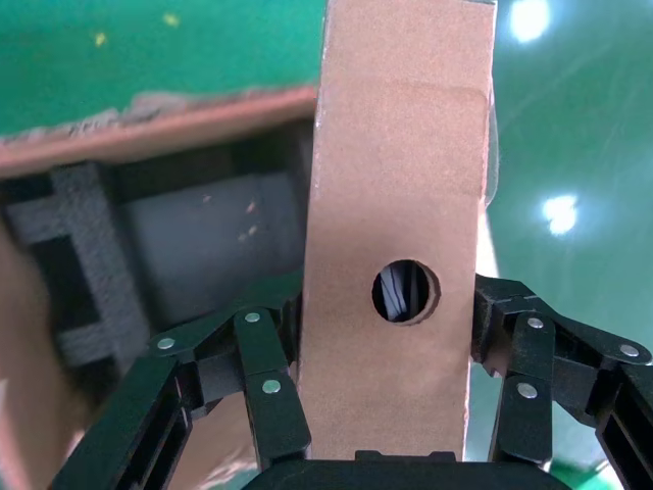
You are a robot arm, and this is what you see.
Q: If I'm looking through this camera, how far away is the spot at (151, 172)? Reply in plain English.
A: Around 59 cm.
Q: The spot at (111, 41) and the spot at (573, 292): which is further from the camera? Reply in plain English.
A: The more distant is the spot at (573, 292).
Q: what depth is the spot at (601, 212) at
Reply in plain English.
A: Maybe 79 cm.
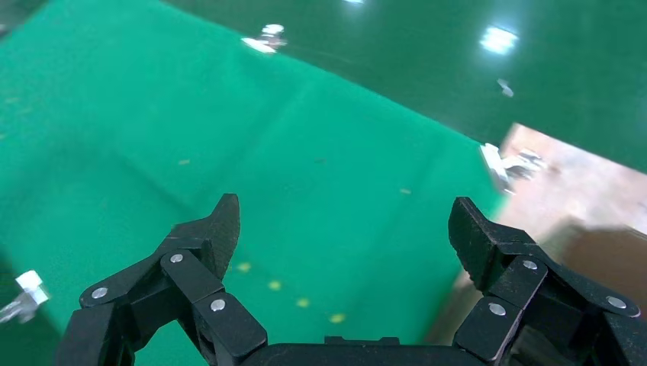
Q: If I'm looking through this camera, how far away is the spot at (441, 138)? Reply in plain English.
A: Around 49 cm.
Q: The spot at (18, 292) and the spot at (17, 198): which is further from the camera? Reply in plain English.
A: The more distant is the spot at (17, 198).
Q: what depth is the spot at (356, 104) at
Reply in plain English.
A: Maybe 54 cm.
